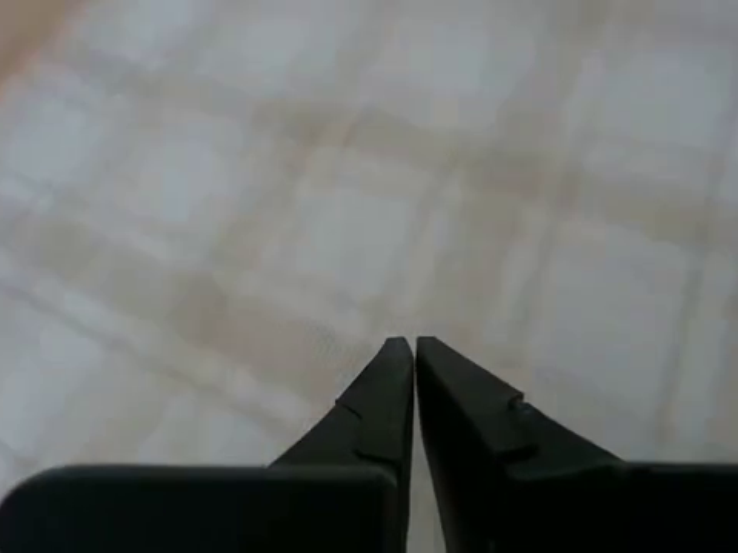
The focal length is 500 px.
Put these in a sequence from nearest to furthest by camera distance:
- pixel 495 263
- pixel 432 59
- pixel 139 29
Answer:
pixel 495 263, pixel 432 59, pixel 139 29

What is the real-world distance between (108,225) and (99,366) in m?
0.057

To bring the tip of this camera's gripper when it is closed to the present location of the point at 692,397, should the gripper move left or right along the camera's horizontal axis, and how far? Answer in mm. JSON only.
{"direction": "right", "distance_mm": 71}

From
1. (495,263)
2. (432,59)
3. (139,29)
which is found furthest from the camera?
(139,29)

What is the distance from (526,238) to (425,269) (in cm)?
3.2

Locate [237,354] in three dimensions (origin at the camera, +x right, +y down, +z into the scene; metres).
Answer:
(-0.040, 0.024, 0.150)

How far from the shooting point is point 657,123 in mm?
163

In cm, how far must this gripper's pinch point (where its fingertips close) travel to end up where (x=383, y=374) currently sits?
2.5

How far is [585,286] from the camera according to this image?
0.463ft

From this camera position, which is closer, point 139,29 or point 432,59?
point 432,59

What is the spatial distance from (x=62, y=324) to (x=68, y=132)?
0.316 ft

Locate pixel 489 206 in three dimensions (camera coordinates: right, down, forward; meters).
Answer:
(0.038, -0.022, 0.159)

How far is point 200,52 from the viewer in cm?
22.4

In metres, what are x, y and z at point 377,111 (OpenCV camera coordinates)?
(0.003, -0.062, 0.188)

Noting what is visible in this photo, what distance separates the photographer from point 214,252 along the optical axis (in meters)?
0.170

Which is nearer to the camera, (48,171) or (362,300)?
(362,300)

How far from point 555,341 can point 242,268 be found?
0.100 m

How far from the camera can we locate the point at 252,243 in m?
0.169

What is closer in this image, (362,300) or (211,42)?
(362,300)

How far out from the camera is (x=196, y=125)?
0.663ft

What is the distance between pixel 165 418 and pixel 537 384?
106 millimetres

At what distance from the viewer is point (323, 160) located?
7.13 inches

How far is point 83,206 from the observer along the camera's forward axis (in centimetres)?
19.2

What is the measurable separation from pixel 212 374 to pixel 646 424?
11.8 cm

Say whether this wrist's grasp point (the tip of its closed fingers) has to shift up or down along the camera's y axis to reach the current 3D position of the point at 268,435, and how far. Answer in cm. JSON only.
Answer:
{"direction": "down", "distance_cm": 2.3}

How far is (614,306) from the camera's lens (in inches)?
5.38

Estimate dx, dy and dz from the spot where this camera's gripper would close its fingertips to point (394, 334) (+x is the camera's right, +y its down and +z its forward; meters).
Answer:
(-0.002, -0.004, 0.035)
